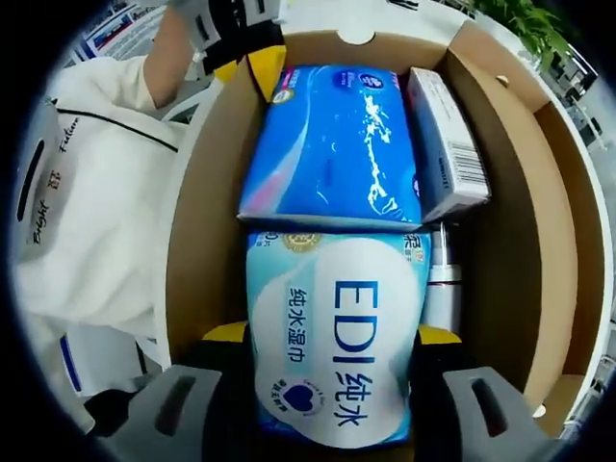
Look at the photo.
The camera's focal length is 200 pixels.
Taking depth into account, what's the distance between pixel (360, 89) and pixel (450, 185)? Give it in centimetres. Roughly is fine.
About 9 cm.
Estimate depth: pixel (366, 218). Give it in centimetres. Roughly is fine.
About 9 cm.
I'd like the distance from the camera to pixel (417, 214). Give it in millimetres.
About 95 mm.
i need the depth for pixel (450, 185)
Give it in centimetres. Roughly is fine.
About 9 cm.
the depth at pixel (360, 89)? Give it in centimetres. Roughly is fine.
About 11 cm.
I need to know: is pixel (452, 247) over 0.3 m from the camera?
No.
